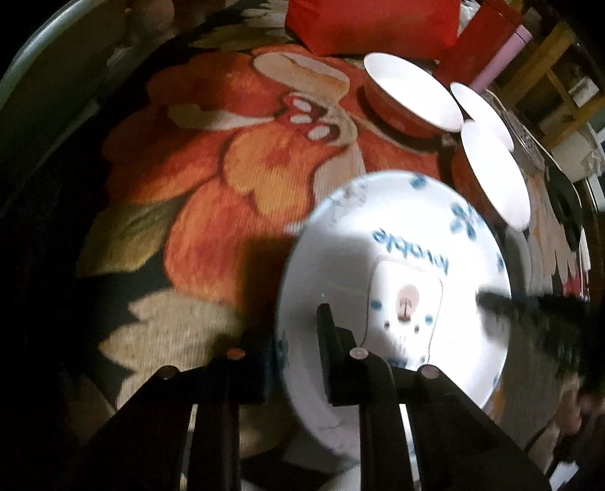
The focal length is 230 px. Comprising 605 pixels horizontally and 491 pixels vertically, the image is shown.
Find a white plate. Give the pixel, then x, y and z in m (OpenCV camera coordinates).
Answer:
[397,272], at (0.064, 0.013, 0.146)

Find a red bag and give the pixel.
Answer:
(371, 22)

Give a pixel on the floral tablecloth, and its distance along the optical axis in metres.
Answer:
[235, 181], 0.150 metres

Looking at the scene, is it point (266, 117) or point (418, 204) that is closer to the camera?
point (418, 204)

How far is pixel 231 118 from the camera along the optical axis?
16.4 cm

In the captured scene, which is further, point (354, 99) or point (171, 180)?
point (354, 99)

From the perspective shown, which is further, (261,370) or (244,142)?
(244,142)

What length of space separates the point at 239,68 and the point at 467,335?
0.327 m

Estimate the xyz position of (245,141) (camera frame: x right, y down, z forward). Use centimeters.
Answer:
(-4.3, -8.5, 16.0)

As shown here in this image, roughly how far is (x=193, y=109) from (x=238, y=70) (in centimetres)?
7.5

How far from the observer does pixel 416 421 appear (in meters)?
0.054

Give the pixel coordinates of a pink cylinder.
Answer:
[503,52]

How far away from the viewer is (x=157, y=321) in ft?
0.391

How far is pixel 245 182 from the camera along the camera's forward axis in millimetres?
152

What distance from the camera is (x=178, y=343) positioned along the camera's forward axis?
0.119 meters

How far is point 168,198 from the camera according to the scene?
139mm

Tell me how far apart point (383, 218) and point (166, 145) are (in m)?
0.170

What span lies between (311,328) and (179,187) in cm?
12.6

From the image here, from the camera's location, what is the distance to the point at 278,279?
140mm

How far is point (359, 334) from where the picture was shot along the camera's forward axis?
0.434ft

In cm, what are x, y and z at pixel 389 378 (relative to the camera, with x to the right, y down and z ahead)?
(2.8, 4.0, 6.3)
